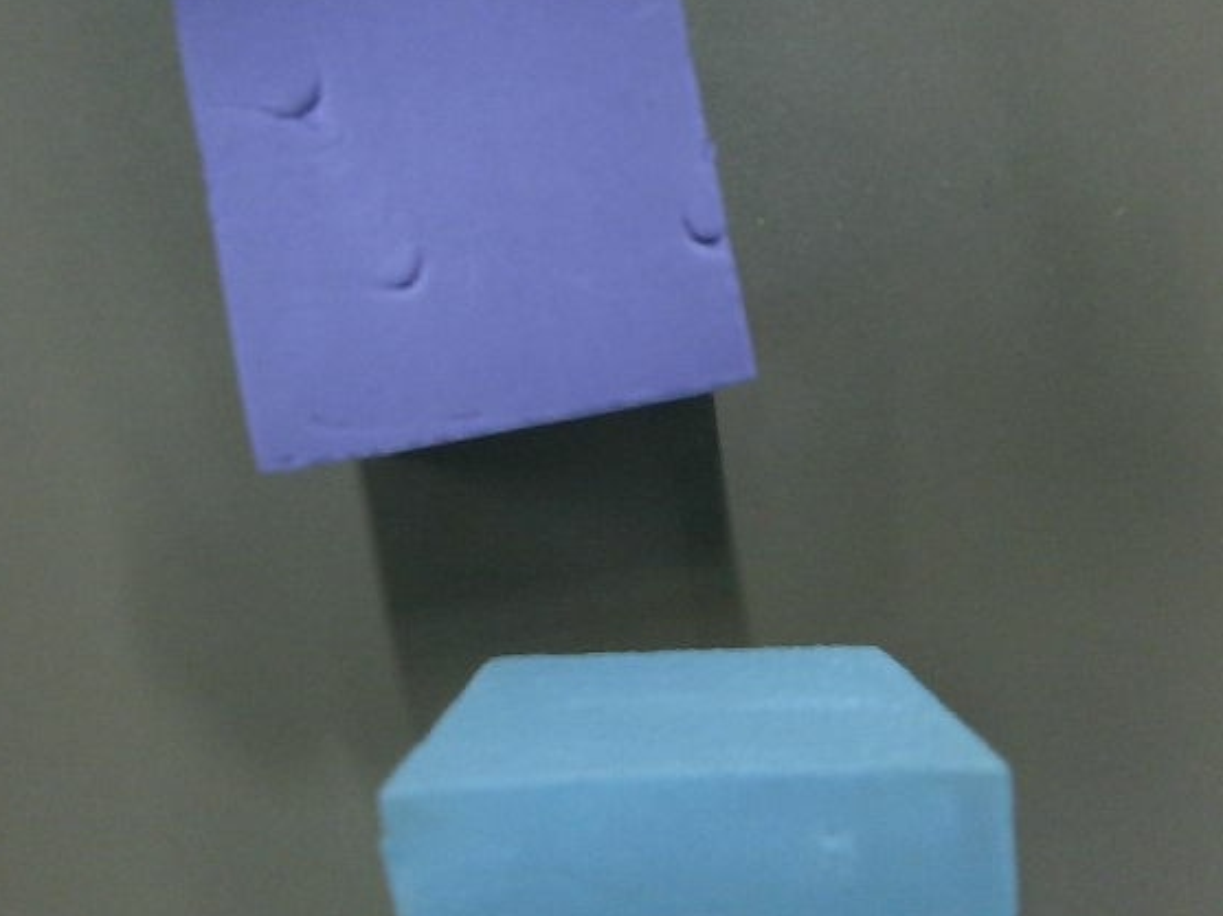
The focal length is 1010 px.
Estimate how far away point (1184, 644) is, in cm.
17.9
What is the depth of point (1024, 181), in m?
0.180
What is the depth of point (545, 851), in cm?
9.4
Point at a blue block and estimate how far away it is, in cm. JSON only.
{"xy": [686, 791], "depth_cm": 9.5}
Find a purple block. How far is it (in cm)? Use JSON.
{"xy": [466, 200], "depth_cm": 12.1}
